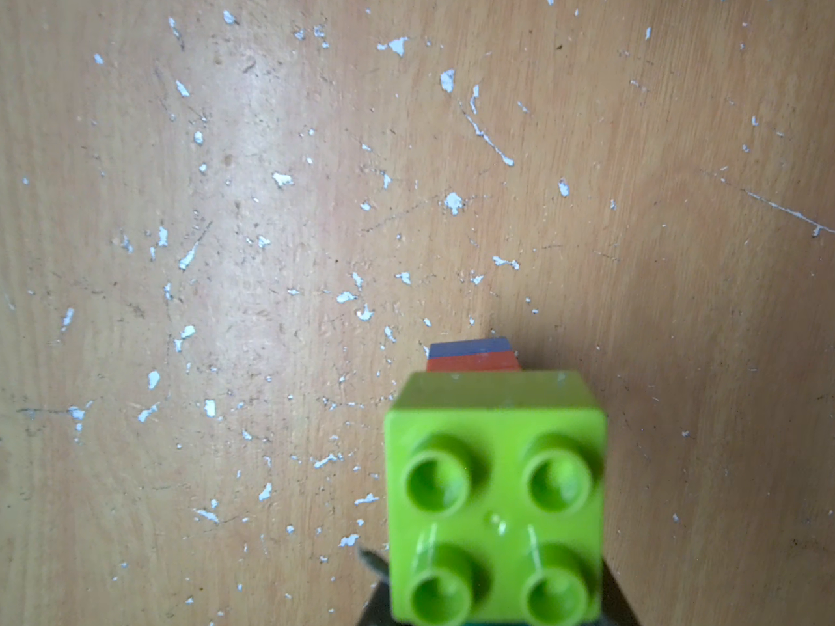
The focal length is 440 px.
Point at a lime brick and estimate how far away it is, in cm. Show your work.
Location: (497, 441)
Edges: (388, 503), (602, 503)
Size in pixels = 602 - 388 = 214 px
Real size ≈ 3.1 cm
Depth = focal length · real size / size in pixels = 440 · 3.1 / 214 = 6.4 cm
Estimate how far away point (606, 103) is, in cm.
20.1
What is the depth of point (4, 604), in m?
0.235
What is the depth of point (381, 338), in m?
0.216
